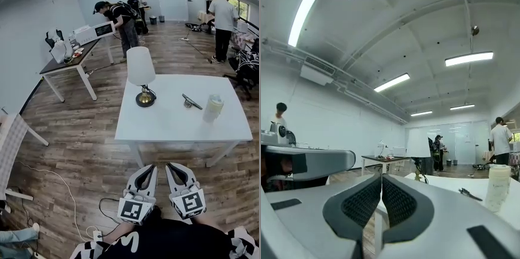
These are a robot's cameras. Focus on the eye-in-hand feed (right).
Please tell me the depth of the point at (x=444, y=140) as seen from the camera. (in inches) 190.3 in
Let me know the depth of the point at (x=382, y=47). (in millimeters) 1893 mm
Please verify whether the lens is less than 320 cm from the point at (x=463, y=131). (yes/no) no
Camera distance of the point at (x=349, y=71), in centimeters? 260.6 cm
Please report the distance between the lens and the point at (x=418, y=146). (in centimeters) 50.0 cm
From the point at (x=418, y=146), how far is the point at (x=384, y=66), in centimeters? 302.0 cm
